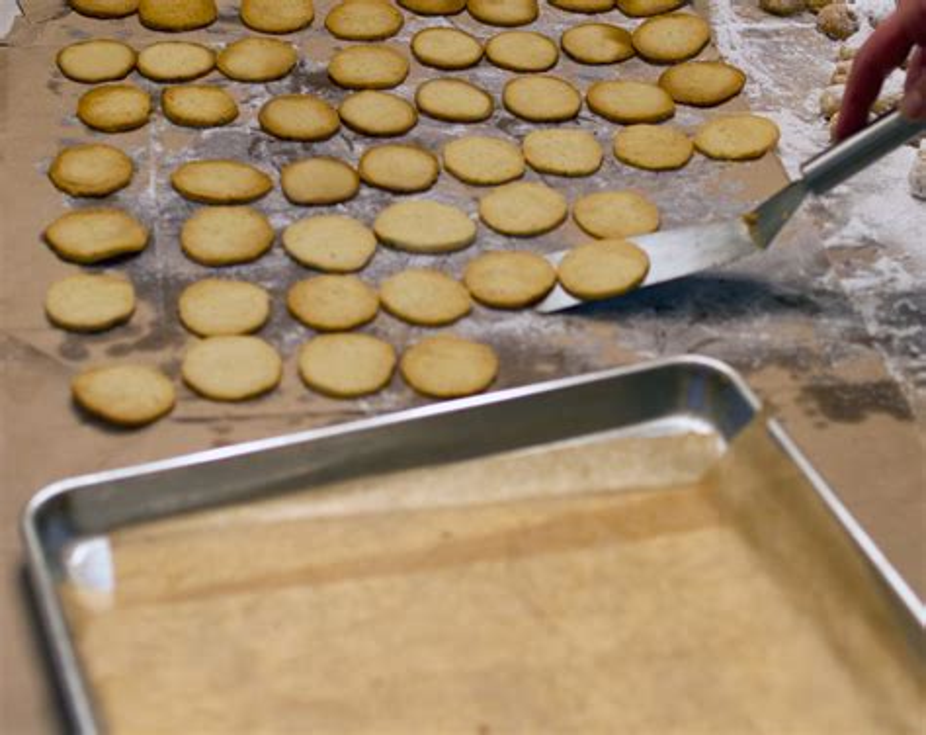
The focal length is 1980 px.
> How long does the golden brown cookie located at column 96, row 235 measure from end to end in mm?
approx. 52 mm
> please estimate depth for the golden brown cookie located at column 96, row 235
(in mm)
approx. 1014 mm
